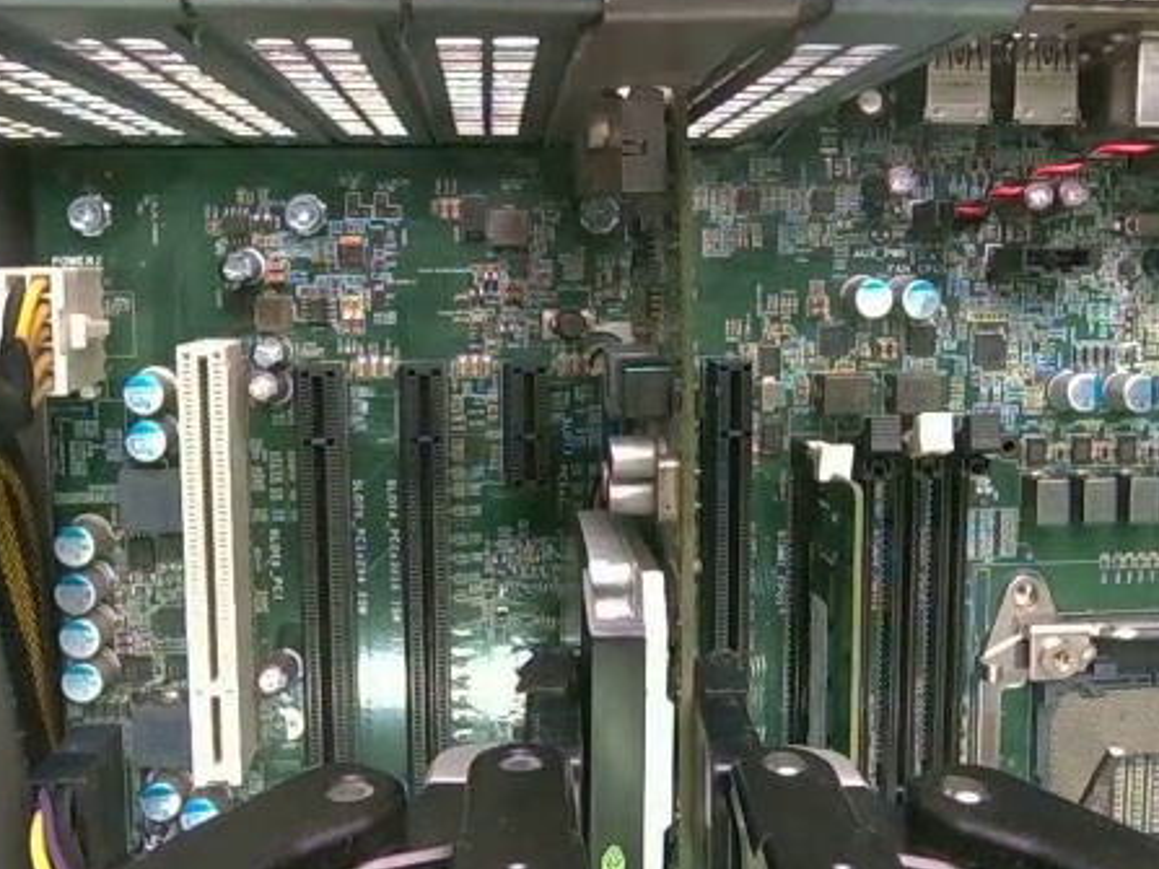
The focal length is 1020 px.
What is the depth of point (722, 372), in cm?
20.9
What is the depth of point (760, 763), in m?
0.106
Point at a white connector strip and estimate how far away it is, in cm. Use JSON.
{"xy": [208, 361], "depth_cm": 19.1}
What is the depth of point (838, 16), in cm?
10.4
